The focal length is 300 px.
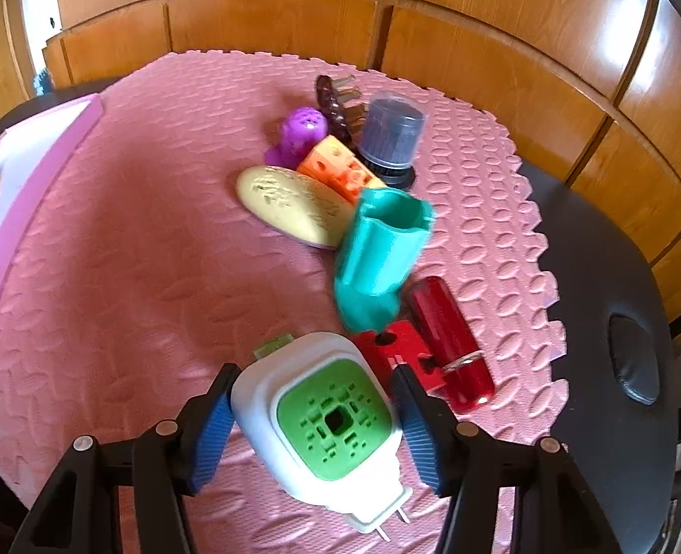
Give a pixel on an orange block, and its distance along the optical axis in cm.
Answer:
[338, 167], 17.2 cm

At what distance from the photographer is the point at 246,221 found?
0.182 m

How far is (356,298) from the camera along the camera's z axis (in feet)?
0.512

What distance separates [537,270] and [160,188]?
0.987ft

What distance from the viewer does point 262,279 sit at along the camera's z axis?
0.161 meters

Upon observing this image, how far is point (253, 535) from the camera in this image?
90 millimetres

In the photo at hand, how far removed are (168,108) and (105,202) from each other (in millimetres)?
151

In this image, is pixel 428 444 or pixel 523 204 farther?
pixel 523 204

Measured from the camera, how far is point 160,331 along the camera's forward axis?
13.3cm

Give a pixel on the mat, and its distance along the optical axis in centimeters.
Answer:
[137,250], 15.6 centimeters

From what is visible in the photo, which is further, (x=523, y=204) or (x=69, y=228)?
(x=523, y=204)

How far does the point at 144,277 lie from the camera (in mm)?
147

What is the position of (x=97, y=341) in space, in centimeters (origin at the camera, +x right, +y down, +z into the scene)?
(-13.0, 3.4, 12.1)

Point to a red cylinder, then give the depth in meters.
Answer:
[450, 338], 0.135 meters

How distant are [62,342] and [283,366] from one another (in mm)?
140

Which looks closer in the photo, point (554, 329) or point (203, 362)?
point (203, 362)

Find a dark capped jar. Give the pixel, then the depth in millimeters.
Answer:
[391, 137], 184 millimeters

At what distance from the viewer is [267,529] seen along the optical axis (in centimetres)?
9.3

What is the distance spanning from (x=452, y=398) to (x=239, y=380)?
0.095 m

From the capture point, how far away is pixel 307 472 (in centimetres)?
8.3

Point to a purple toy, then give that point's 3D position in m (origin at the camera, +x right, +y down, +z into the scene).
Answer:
[298,135], at (-0.027, -0.098, 0.190)

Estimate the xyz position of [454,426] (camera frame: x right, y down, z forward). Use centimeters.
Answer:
(3.5, 4.3, 7.7)
